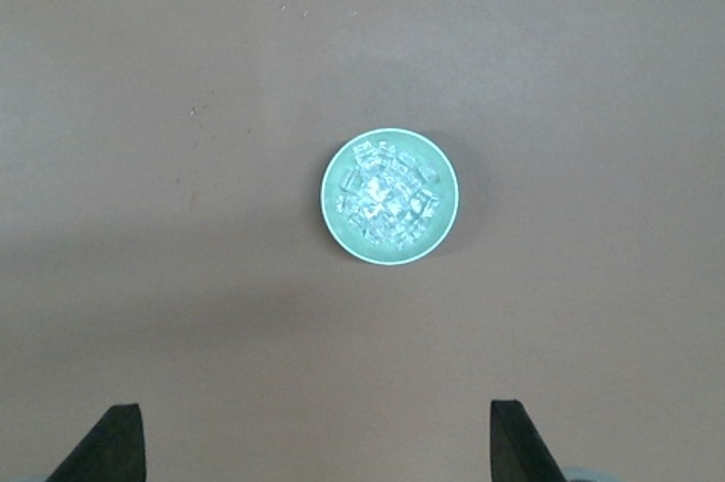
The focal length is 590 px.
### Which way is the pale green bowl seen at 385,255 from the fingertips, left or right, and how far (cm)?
I need to move sideways to line up with the pale green bowl seen at 385,255, and the move is 4.5 cm right.

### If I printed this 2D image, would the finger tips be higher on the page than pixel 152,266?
No.

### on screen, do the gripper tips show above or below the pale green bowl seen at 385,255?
In the image, the gripper tips are below the pale green bowl seen at 385,255.

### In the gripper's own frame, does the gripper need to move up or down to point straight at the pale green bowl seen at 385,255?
In the gripper's own frame, pointing straight at the pale green bowl seen at 385,255 requires the gripper to move down.

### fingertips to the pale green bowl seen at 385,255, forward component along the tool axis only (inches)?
The forward distance from the fingertips along the tool axis to the pale green bowl seen at 385,255 is 17.2 in.

